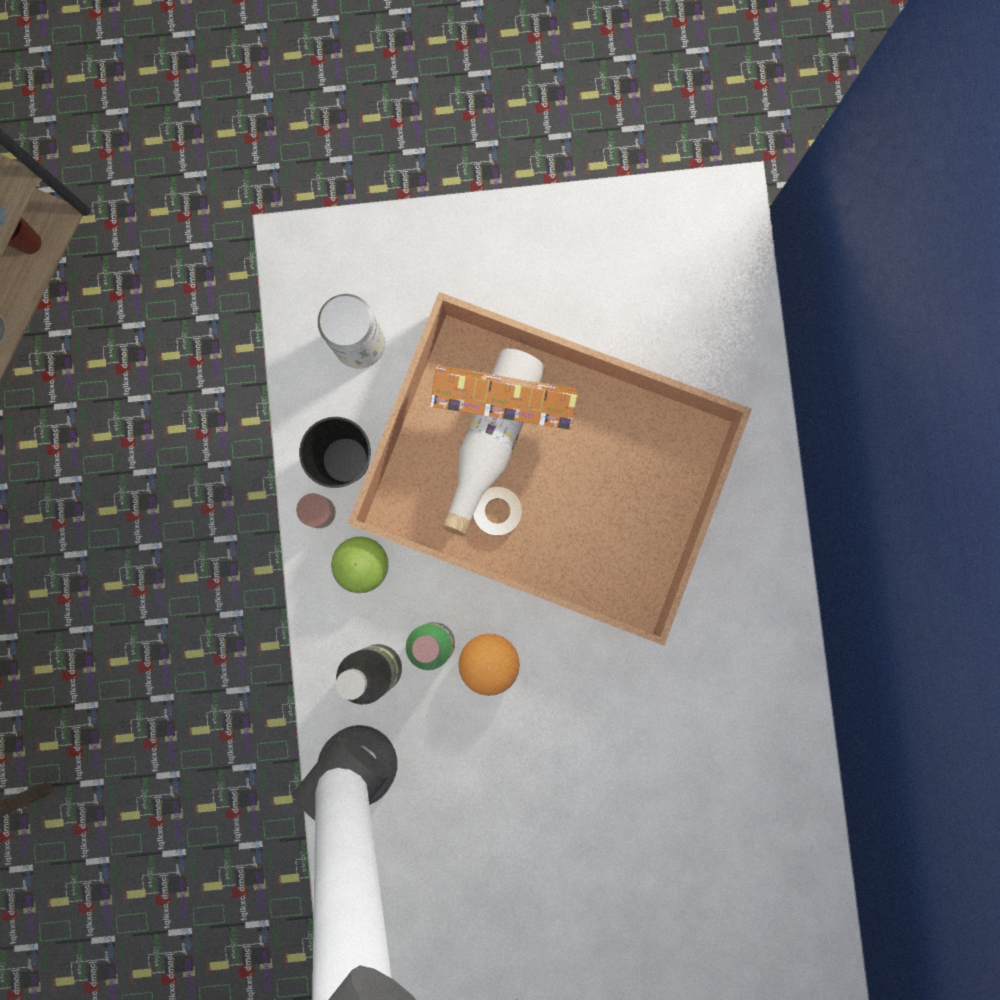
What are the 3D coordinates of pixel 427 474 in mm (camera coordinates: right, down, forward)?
(-91, -32, 1367)

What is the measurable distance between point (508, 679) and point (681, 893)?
34.1cm

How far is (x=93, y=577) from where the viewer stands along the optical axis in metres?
2.247

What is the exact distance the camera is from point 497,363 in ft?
4.359

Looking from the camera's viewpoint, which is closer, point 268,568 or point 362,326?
point 362,326

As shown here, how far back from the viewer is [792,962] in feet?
4.321

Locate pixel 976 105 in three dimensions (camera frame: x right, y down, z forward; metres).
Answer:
(0.406, -0.336, 0.928)

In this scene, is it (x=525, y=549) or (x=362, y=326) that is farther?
(x=525, y=549)

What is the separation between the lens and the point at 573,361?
1370 mm

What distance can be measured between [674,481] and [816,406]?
26.3cm

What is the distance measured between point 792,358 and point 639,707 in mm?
571

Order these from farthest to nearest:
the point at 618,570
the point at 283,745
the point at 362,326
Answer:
the point at 283,745 → the point at 618,570 → the point at 362,326

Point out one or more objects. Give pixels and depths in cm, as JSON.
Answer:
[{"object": "bottle", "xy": [488, 445], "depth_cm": 128.6}]

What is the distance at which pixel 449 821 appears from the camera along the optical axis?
1.335 m

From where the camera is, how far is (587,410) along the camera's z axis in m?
1.371

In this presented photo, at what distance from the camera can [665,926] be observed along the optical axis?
132.2 cm

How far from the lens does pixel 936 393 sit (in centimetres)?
107.5

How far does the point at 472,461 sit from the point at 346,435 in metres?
0.177
